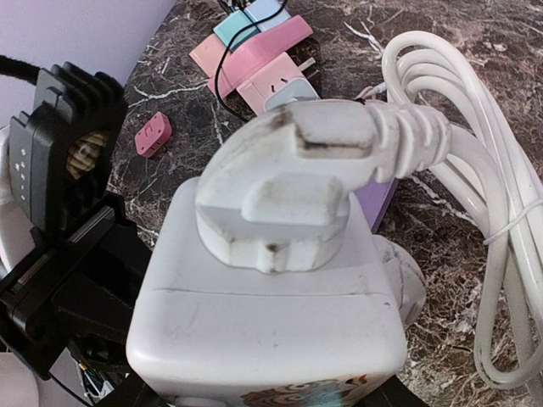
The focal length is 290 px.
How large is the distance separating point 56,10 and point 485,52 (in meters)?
0.723

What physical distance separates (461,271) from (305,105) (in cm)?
22.8

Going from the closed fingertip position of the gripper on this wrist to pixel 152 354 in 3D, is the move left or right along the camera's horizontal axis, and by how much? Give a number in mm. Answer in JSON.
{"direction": "left", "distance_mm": 20}

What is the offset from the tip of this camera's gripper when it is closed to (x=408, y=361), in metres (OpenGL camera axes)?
(0.122, -0.081, -0.107)

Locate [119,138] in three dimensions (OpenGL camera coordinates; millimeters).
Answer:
(-273, 124, -493)

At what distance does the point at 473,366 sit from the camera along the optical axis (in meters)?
0.171

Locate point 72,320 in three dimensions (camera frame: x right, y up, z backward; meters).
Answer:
(-0.076, -0.046, -0.092)

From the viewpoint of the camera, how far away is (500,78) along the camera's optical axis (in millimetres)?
208

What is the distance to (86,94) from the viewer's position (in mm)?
68

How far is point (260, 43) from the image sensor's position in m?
0.247

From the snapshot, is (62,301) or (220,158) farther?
(62,301)

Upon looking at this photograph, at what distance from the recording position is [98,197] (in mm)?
101

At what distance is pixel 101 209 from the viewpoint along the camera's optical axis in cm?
14.3

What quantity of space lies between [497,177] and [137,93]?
1.913ft

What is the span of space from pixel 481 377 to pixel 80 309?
10.94 inches

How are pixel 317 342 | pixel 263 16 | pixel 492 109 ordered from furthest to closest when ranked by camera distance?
1. pixel 263 16
2. pixel 492 109
3. pixel 317 342

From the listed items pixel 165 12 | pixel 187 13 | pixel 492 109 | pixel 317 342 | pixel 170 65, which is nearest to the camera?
pixel 317 342

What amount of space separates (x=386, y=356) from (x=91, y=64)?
69.5cm

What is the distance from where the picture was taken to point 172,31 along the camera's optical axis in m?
0.514

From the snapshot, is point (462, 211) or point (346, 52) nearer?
point (462, 211)

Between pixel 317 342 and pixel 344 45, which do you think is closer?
pixel 317 342

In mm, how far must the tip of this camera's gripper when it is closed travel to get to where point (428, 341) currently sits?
182

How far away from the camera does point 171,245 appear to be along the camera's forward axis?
0.062 m

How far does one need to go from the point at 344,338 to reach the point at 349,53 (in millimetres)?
333

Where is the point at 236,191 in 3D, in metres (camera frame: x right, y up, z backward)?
(-0.005, 0.002, -0.053)

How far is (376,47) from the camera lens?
0.934 feet

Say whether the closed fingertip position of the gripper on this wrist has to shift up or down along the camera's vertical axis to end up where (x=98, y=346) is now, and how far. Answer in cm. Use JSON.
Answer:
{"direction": "down", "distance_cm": 1.8}
